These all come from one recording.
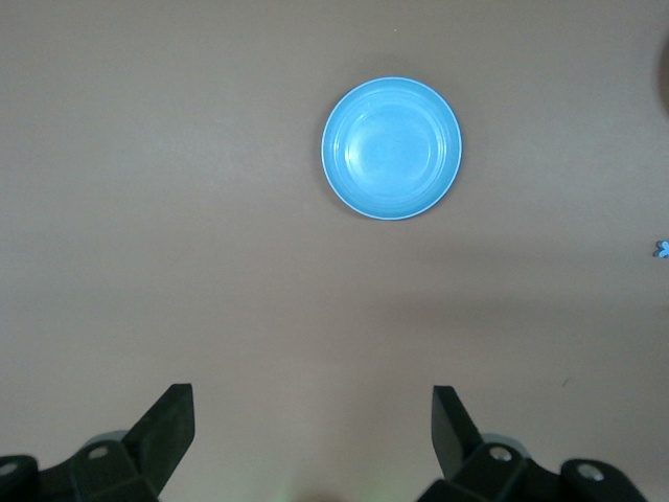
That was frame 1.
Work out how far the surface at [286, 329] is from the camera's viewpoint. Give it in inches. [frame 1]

approx. 25.6 inches

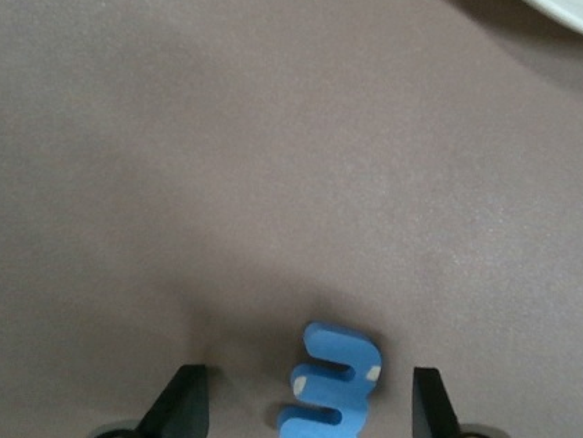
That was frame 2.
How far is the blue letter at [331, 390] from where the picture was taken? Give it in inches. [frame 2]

approx. 6.1 inches

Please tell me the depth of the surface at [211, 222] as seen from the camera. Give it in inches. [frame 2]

approx. 6.1 inches

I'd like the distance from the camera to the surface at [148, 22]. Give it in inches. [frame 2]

approx. 5.8 inches

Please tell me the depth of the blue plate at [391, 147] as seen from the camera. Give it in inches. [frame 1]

approx. 23.5 inches

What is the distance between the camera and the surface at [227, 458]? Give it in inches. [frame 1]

approx. 27.2 inches

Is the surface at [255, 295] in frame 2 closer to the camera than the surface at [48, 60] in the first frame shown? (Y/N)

Y

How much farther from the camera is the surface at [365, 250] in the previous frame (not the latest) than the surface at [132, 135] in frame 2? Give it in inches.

18.7 inches

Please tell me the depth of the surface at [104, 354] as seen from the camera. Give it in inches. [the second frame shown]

approx. 6.2 inches

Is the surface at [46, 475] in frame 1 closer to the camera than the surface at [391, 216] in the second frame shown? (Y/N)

Y

